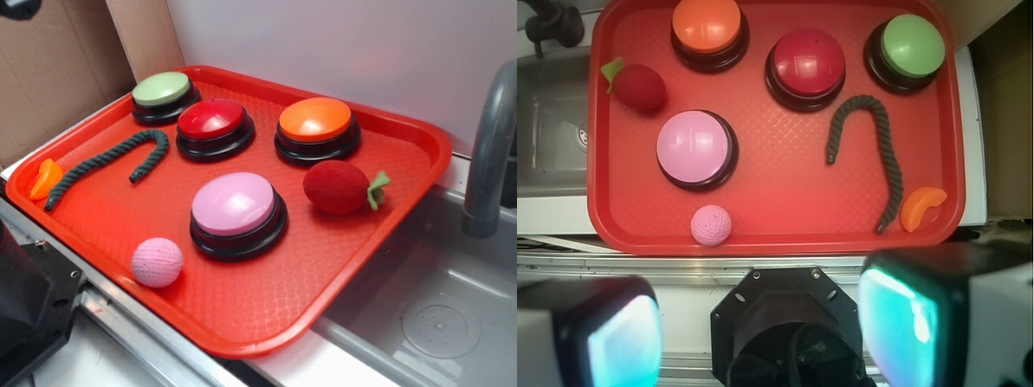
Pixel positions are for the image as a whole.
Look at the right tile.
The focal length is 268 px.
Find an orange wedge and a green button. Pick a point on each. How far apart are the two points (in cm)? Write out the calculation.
Orange wedge: pixel (921, 206), depth: about 28.8 cm
Green button: pixel (912, 45), depth: about 26.7 cm
Offset across the image: about 17.2 cm
Depth offset = 28.8 - 26.7 = 2.1 cm
Straight-line distance = sqrt(offset across the image^2 + depth offset^2) = sqrt(17.2^2 + 2.1^2) = 17.3 cm
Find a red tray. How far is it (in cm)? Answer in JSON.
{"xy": [760, 234], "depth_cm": 29.3}
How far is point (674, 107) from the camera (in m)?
0.295
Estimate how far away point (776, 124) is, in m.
0.296
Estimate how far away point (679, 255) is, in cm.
29.0
